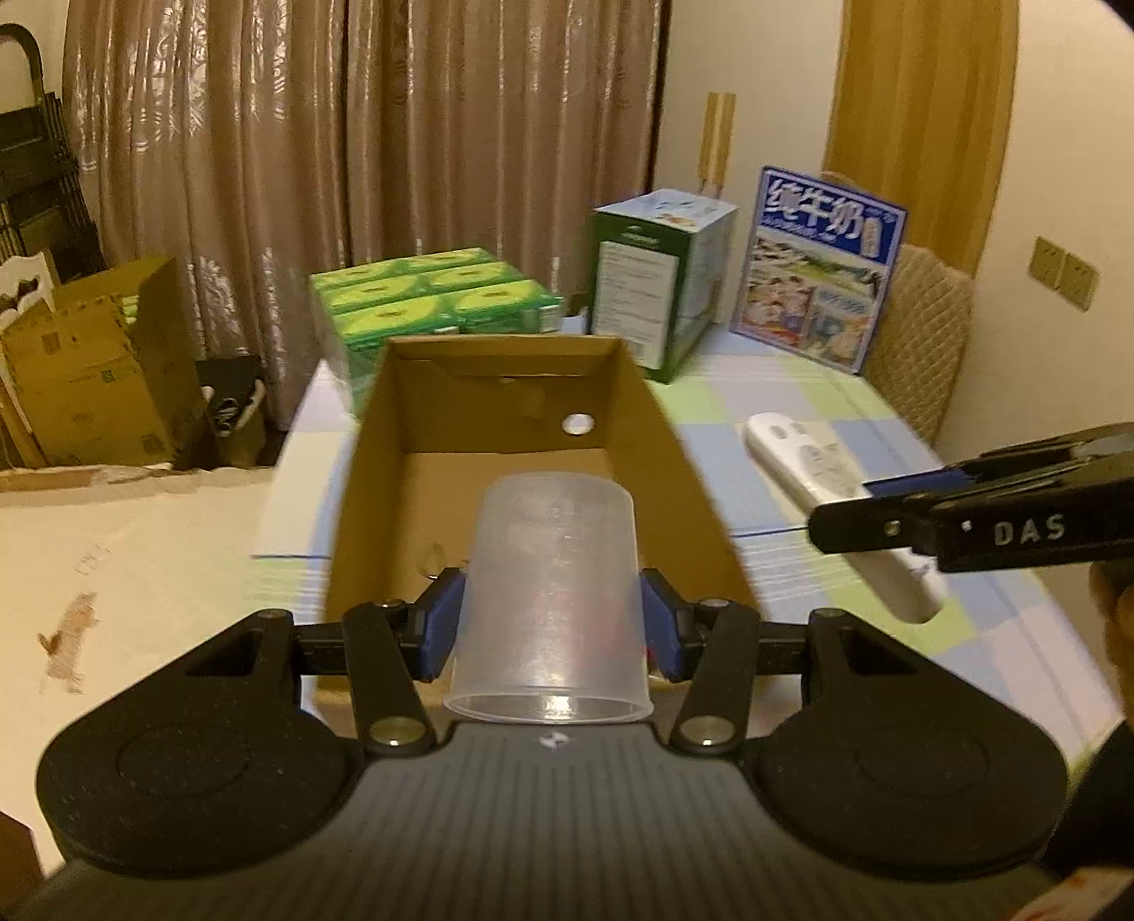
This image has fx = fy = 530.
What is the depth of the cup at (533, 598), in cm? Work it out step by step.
True size ≈ 4.6 cm
Endpoints: (463, 598), (641, 598)
Size in the image = 641 − 463 = 178 px
Distance from the camera = focal length × true size / size in the image = 530 × 4.6 / 178 = 13.7 cm
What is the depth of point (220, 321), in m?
1.432
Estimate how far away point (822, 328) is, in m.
0.718
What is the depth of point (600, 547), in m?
0.139
